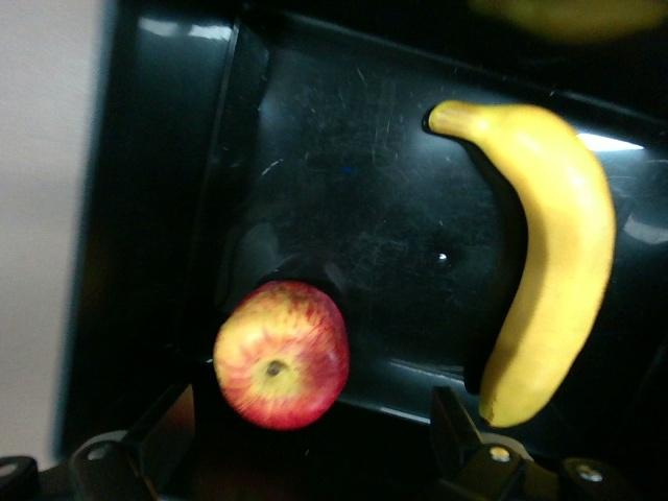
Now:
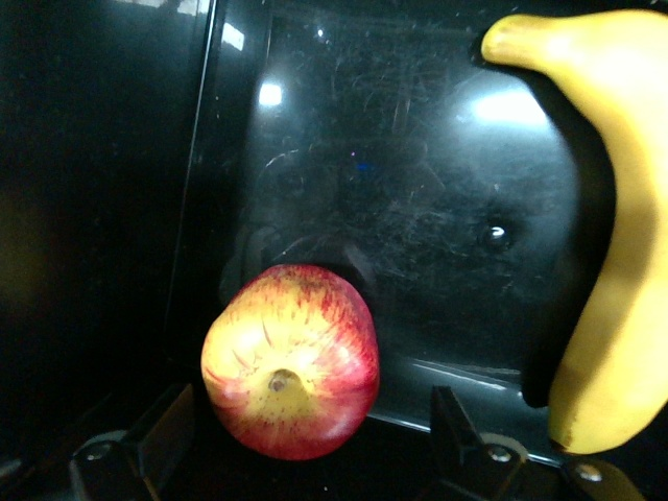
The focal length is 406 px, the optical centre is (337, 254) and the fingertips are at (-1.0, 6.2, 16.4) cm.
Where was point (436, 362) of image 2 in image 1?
[395, 358]
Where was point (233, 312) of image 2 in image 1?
[240, 318]
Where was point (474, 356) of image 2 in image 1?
[425, 353]
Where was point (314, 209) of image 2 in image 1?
[301, 235]
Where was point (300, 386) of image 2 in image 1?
[289, 372]
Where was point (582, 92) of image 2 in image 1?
[501, 158]
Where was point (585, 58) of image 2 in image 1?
[499, 138]
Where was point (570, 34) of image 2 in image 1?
[489, 120]
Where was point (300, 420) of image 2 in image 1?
[288, 398]
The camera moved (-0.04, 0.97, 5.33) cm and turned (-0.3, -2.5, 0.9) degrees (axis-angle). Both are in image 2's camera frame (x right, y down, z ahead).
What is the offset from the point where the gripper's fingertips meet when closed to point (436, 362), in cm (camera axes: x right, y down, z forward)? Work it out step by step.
In image 1: (395, 358)
Lens distortion: small
With the camera's turn undone = (395, 358) rotated by (0.3, 2.5, -0.9) degrees = (415, 355)
Parallax in x = 415 - 436 = -21 px
Pixels from centre = 415 - 337 = 78 px
Depth = (focal length * move right - pixels from centre * move ahead) / parallax = (406 * (-0.04) - 78 * 5.33) / (-21) = (-16.24 - 415.74) / (-21) = -431.98 / (-21) = 20.6 cm
Right of the camera = (x - centre x) * depth / focal length = (436 - 337) * 20.6 / 406 = 5.0 cm
Down from the camera = (y - centre y) * depth / focal length = (362 - 254) * 20.6 / 406 = 5.5 cm
From the fingertips = (right, down, depth) - fingertips = (5.0, 5.5, 20.6) - (-1.0, 6.2, 16.4) = (6.0, -0.7, 4.2) cm
Between the fingers? no
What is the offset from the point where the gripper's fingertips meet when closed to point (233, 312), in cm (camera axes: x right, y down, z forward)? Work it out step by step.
In image 1: (240, 318)
Lens distortion: small
With the camera's turn undone = (240, 318) rotated by (0.3, 2.5, -0.9) degrees = (260, 317)
Parallax in x = 260 - 233 = 27 px
Pixels from centre = 260 - 337 = -77 px
Depth = (focal length * move right - pixels from centre * move ahead) / parallax = (406 * (-0.04) - (-77) * 5.33) / 27 = (-16.24 - (-410.41)) / 27 = 394.17 / 27 = 14.6 cm
Right of the camera = (x - centre x) * depth / focal length = (233 - 337) * 14.6 / 406 = -3.7 cm
Down from the camera = (y - centre y) * depth / focal length = (312 - 254) * 14.6 / 406 = 2.1 cm
From the fingertips = (right, down, depth) - fingertips = (-3.7, 2.1, 14.6) - (-1.0, 6.2, 16.4) = (-2.7, -4.1, -1.8) cm
Between the fingers? no
